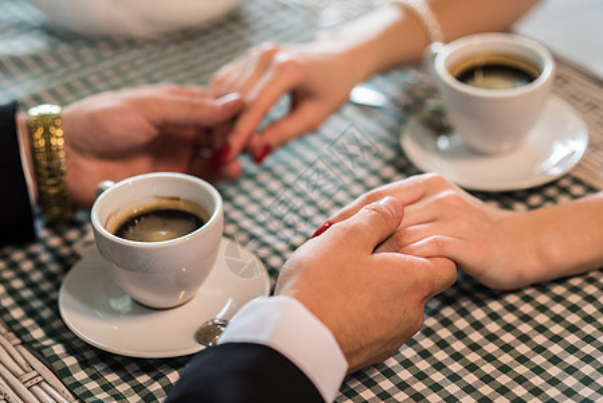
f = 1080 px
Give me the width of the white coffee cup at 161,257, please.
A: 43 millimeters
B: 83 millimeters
B
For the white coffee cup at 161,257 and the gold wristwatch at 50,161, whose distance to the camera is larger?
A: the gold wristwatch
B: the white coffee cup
A
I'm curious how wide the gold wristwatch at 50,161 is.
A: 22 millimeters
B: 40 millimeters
A
